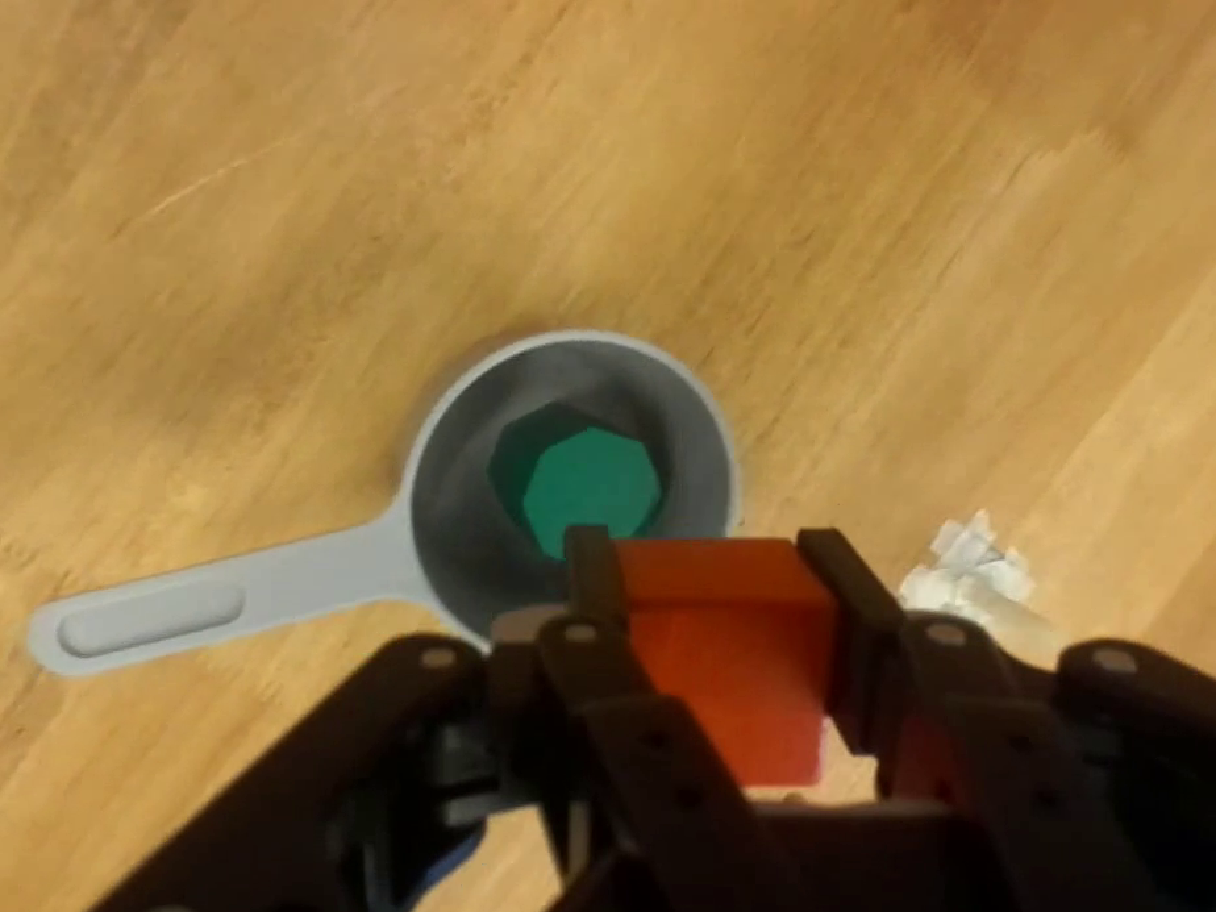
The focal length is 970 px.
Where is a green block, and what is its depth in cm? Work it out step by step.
Pixel: (573, 475)
Edge pixels: (508, 512), (643, 445)
Size in pixels = √((643 - 508)² + (512 - 445)²) = 151 px
Physical size ≈ 4.0 cm
Distance from the camera = focal length × physical size / size in pixels = 970 × 4.0 / 151 = 25.7 cm
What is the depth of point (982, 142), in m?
0.31
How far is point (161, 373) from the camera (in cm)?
26.0
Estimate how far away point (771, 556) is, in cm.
16.2
